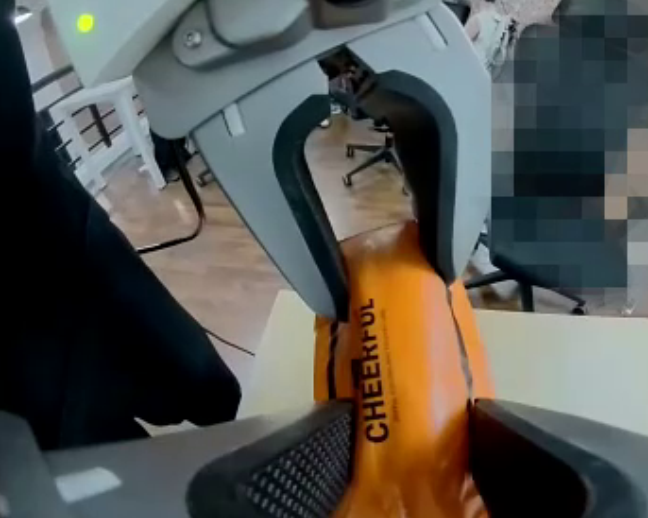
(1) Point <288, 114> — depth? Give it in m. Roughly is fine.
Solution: 0.09m.
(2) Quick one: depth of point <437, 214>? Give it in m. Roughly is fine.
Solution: The camera is 0.10m from point <437, 214>.
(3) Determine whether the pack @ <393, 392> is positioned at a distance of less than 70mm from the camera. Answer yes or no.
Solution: No.
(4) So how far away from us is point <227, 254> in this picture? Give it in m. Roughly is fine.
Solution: 1.53m from the camera.
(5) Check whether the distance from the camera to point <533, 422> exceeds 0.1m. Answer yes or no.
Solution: No.
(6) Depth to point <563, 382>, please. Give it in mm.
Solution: Its depth is about 201mm.
